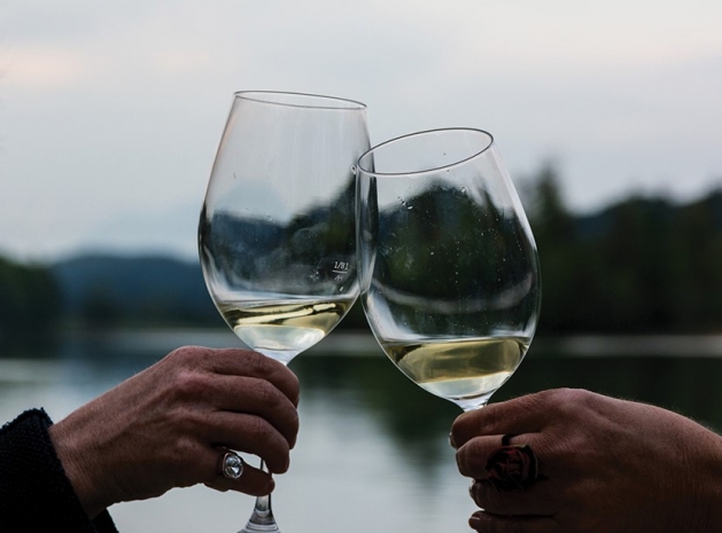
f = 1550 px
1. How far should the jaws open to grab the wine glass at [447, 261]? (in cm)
8.0 centimeters
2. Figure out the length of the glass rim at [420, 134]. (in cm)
6.4 centimeters
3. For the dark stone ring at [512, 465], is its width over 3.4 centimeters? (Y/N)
N
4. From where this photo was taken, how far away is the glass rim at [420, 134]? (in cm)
71.9 centimeters
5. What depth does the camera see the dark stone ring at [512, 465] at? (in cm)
68.8 centimeters
